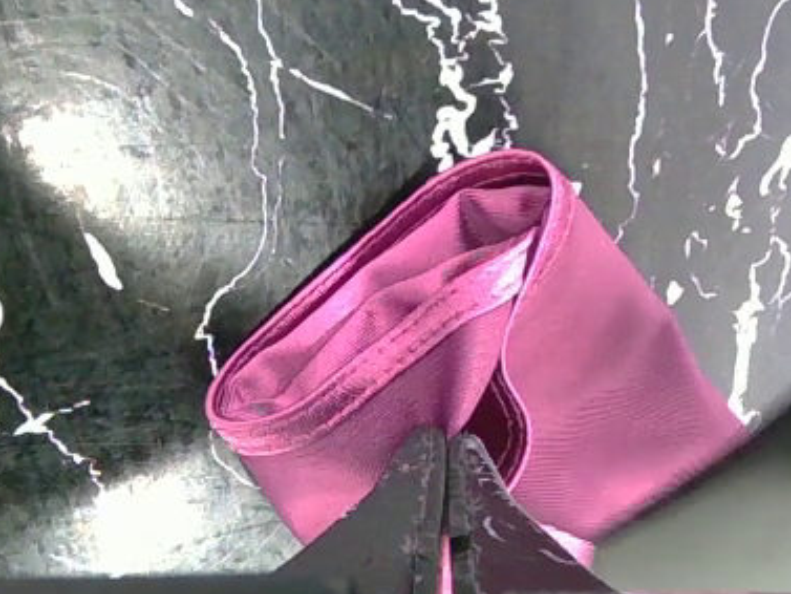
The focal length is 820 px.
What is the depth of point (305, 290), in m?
0.152
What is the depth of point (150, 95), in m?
0.129
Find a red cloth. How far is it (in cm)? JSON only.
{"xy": [489, 313], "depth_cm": 14.2}
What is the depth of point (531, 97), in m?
0.173
